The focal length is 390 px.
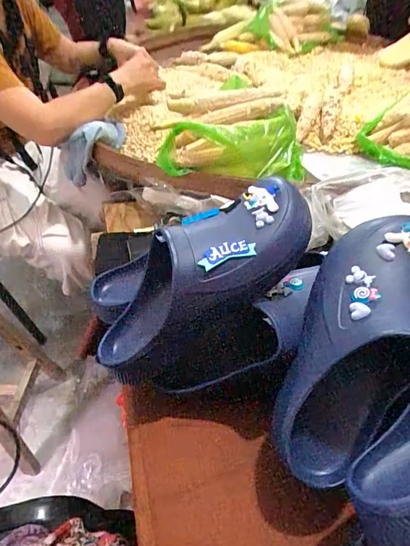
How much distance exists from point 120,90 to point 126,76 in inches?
3.85

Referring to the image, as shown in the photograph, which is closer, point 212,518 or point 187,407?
point 212,518

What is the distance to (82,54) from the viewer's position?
131.4 centimetres

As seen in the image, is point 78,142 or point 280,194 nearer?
point 280,194

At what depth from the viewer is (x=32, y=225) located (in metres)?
1.025

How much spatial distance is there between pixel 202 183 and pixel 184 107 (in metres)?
0.165

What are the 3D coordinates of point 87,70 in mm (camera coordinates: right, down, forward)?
(-402, -692, 1341)

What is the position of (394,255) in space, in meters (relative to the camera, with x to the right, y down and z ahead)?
(0.195, -0.018, 0.404)

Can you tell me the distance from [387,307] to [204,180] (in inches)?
18.19

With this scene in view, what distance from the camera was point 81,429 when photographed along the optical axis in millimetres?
1139

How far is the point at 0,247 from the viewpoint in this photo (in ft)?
3.568

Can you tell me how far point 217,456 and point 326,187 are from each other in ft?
1.396

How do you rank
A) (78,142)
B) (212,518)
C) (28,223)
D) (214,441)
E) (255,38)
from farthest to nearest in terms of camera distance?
1. (255,38)
2. (28,223)
3. (78,142)
4. (214,441)
5. (212,518)

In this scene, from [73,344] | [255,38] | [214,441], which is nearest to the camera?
[214,441]

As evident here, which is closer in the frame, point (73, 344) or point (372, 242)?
point (372, 242)

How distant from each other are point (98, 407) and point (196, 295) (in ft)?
2.952

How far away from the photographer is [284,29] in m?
1.517

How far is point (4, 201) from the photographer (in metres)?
1.071

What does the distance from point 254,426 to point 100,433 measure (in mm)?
794

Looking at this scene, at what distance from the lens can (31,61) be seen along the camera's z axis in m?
1.171

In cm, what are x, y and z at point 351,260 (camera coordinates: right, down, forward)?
(15.2, -1.3, 40.6)

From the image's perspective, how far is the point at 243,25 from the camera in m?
1.668

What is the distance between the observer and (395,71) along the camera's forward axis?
1334 millimetres
